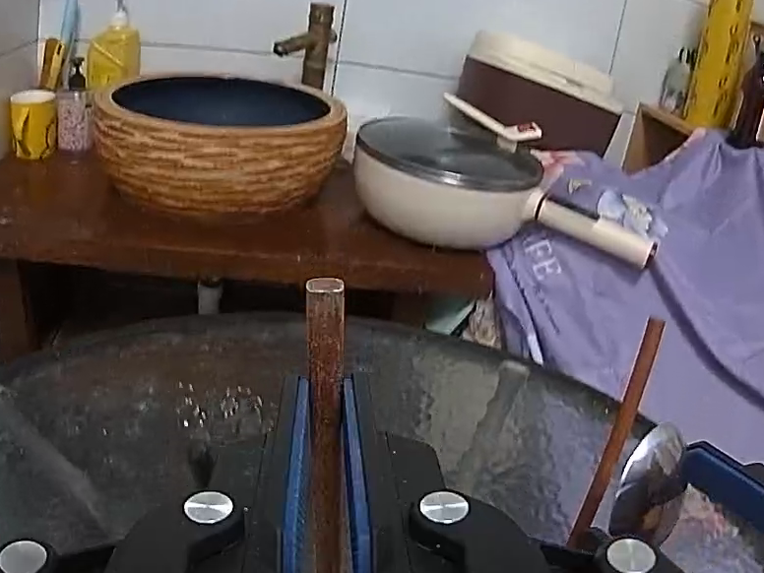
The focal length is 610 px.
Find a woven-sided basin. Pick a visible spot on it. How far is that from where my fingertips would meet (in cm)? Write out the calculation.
Where the fingertips would meet: at (328, 393), depth ≈ 13.1 cm
Woven-sided basin: at (184, 144), depth ≈ 73.5 cm
Forward = object depth - fingertip depth = 73.5 - 13.1 = 60.4 cm
Right of the fingertips ≈ -18.0 cm
Down from the fingertips ≈ -14.9 cm
Distance = sqrt(forward^2 + right^2 + down^2) = sqrt(60.4^2 + (-18.0)^2 + (-14.9)^2) = 64.8 cm
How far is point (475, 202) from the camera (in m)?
0.781
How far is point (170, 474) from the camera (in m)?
0.427
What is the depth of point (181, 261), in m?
0.763
